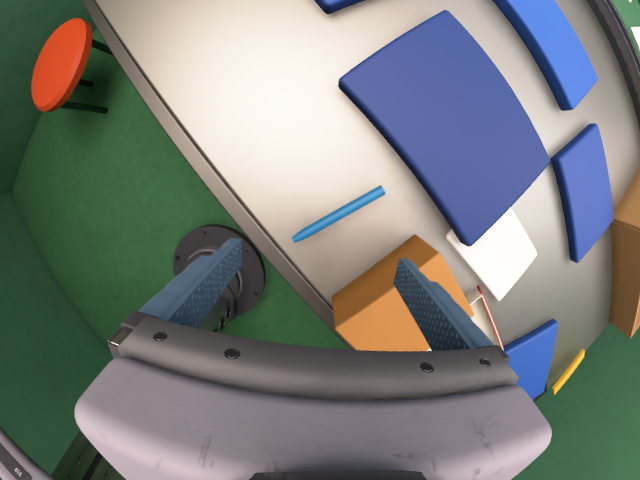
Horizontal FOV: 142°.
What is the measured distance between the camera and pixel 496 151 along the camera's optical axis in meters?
0.328

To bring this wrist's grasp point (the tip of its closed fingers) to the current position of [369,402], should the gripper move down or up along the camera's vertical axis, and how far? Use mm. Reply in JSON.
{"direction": "down", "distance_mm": 22}

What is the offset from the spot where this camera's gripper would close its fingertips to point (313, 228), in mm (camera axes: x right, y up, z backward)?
(-10, 36, -185)

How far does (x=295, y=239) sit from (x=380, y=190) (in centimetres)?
15.0

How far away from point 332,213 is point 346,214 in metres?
0.021

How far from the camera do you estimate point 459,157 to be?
0.333 m

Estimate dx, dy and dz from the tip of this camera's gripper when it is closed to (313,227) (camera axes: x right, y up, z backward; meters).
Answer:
(-0.010, 0.037, -0.185)

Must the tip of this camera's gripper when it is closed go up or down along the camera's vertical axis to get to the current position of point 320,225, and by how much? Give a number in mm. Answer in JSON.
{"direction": "up", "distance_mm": 40}

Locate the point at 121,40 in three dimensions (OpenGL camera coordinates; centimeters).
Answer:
(-39.4, 39.6, -29.3)

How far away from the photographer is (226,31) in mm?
310

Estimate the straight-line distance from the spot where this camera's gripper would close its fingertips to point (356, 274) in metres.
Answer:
0.236

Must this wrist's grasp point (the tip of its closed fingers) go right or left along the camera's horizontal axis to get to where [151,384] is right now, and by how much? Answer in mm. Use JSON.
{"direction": "left", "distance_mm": 41}

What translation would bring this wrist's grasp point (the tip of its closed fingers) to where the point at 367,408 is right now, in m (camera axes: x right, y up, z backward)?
(0.011, -0.022, 0.155)

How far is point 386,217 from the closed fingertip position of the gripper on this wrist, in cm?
23.0

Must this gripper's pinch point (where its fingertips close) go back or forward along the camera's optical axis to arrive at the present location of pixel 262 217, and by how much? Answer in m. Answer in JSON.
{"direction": "forward", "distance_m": 0.195}

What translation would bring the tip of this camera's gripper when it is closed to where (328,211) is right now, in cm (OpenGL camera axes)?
(1.3, 6.2, -19.3)

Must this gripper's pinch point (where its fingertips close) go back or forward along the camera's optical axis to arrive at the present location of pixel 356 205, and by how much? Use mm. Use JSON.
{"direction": "forward", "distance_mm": 175}

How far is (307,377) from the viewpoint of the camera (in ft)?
0.203

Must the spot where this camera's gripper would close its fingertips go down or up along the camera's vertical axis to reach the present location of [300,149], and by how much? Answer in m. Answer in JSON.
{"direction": "up", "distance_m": 0.154}
